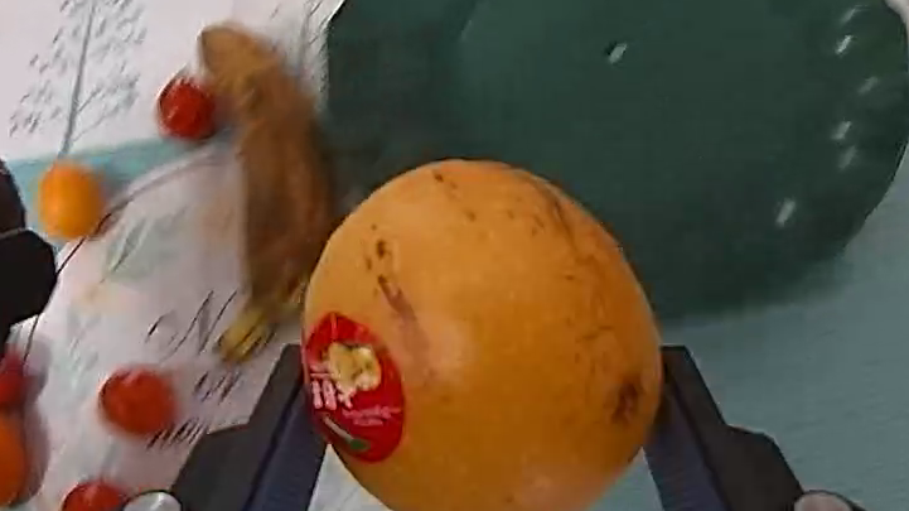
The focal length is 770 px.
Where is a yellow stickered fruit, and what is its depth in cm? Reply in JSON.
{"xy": [482, 347], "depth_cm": 8.9}
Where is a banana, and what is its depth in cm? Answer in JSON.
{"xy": [274, 177], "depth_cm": 28.1}
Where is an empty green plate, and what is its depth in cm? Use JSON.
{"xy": [620, 101], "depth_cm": 30.5}
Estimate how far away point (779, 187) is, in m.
0.269
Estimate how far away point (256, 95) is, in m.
0.300
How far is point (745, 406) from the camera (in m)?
0.248
